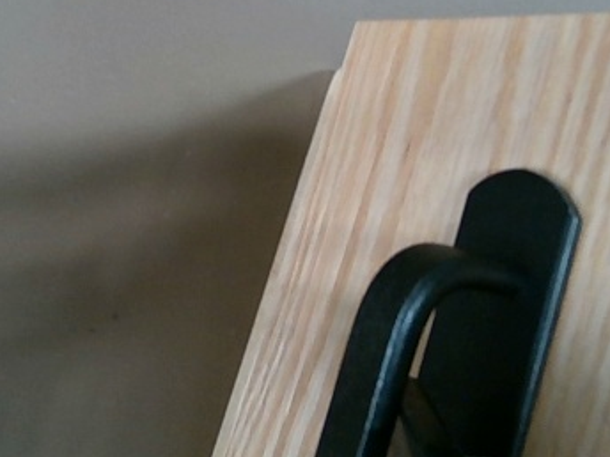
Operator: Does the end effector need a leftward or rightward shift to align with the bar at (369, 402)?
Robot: right
